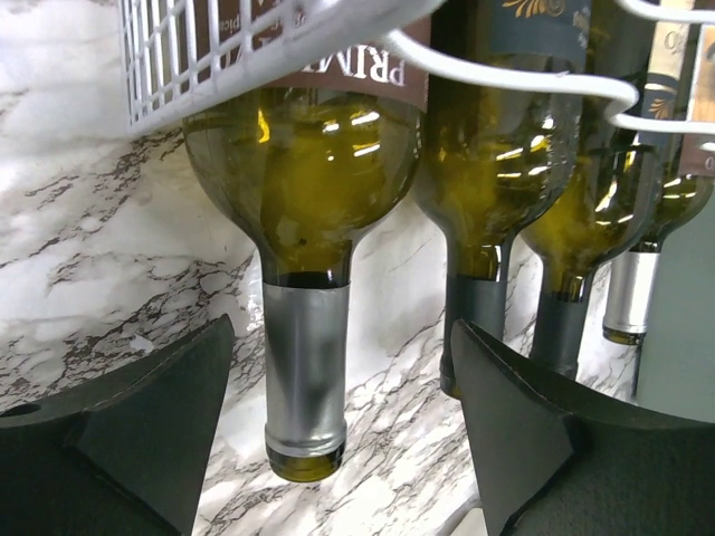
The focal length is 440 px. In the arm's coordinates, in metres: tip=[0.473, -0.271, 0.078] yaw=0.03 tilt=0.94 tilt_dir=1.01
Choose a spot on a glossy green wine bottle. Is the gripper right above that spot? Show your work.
Glossy green wine bottle: pixel (601, 212)
Where the gripper would land: (341, 328)
Error right in the image ≈ 0.160 m
Error up in the image ≈ 0.039 m
Image right, in the arm's axes = (cos(yaw), sin(yaw)) = (cos(0.03), sin(0.03)) = (1.000, 0.030)
Image up, in the arm's axes = (-sin(yaw), cos(yaw)) = (-0.030, 1.000)
Move = error right × image right + error up × image up = 0.160 × (1.000, 0.030) + 0.039 × (-0.030, 1.000) = (0.159, 0.044) m
Goal = tip + move = (0.473, -0.271) + (0.159, 0.044) = (0.632, -0.227) m
Length of the move = √(0.159² + 0.044²) = 0.165 m
Lined up (within 0.02 m)? 0.165 ≥ 0.02, so no
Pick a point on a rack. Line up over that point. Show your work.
Rack: pixel (168, 89)
Where the gripper would land: (341, 328)
Error right in the image ≈ -0.055 m
Error up in the image ≈ 0.066 m
Image right, in the arm's axes = (cos(yaw), sin(yaw)) = (cos(0.03), sin(0.03)) = (1.000, 0.030)
Image up, in the arm's axes = (-sin(yaw), cos(yaw)) = (-0.030, 1.000)
Move = error right × image right + error up × image up = -0.055 × (1.000, 0.030) + 0.066 × (-0.030, 1.000) = (-0.057, 0.064) m
Goal = tip + move = (0.473, -0.271) + (-0.057, 0.064) = (0.416, -0.207) m
Length of the move = √((-0.057)² + 0.064²) = 0.086 m
Lined up already (within 0.02 m)? 0.086 ≥ 0.02, so no
